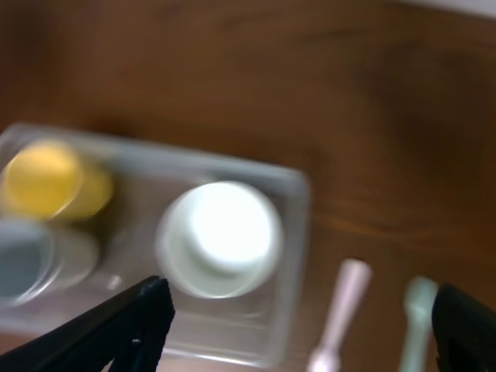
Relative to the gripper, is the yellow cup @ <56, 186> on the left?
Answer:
yes
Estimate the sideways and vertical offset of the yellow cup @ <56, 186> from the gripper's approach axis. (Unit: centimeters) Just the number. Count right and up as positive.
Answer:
(-25.2, -7.4)
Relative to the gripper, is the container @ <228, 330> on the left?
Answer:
yes
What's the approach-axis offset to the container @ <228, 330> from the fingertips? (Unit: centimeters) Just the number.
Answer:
21.6
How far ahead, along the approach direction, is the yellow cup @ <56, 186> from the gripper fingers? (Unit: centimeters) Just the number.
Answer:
23.9
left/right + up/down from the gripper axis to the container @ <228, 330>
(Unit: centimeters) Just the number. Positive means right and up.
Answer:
(-8.3, -25.0)
